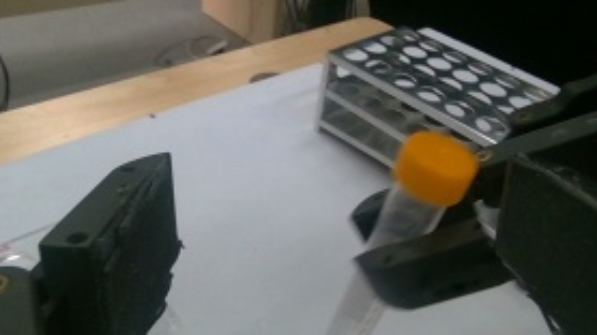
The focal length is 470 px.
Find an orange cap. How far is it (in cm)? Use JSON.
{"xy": [437, 166], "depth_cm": 12.3}
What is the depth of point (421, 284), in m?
0.135
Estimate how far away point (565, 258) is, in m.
0.077
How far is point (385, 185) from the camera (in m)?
0.357
